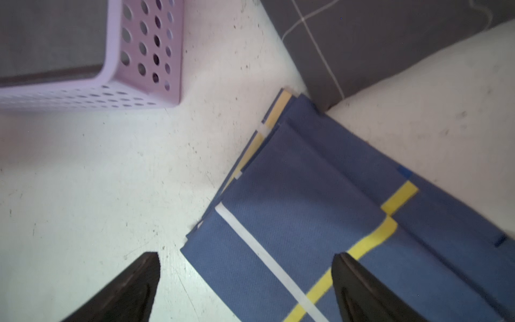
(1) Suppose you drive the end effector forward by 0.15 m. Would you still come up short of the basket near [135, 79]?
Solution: Nope.
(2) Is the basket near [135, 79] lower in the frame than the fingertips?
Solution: Nope.
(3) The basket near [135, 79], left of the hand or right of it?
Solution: Left.
